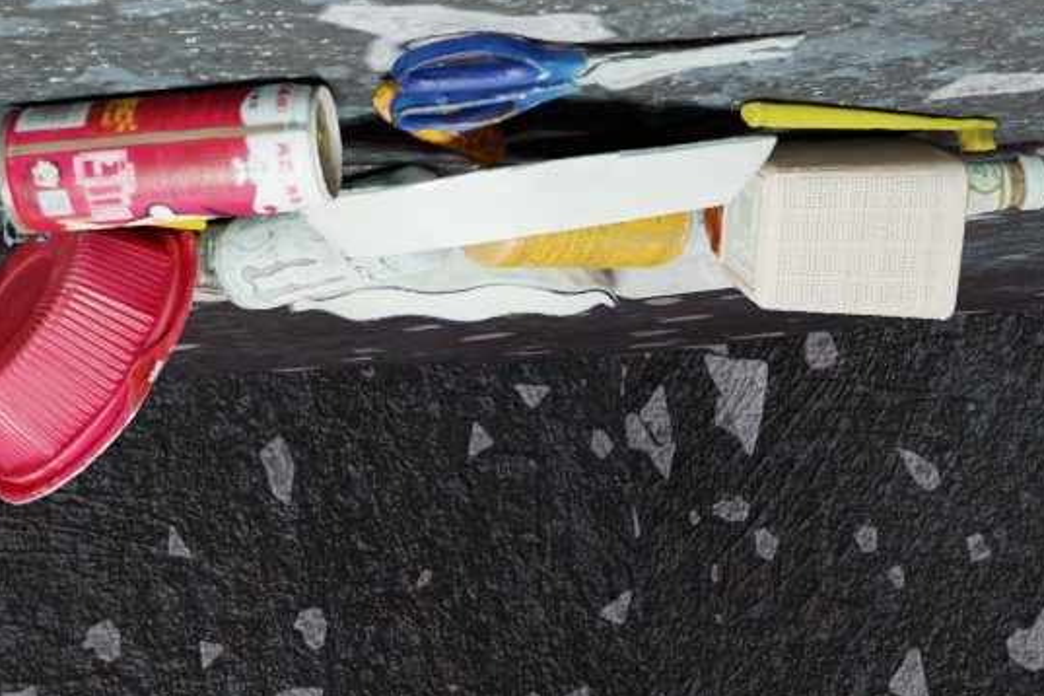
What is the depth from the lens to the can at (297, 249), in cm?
101.9
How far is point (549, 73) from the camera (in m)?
0.720
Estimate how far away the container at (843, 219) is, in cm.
98.2
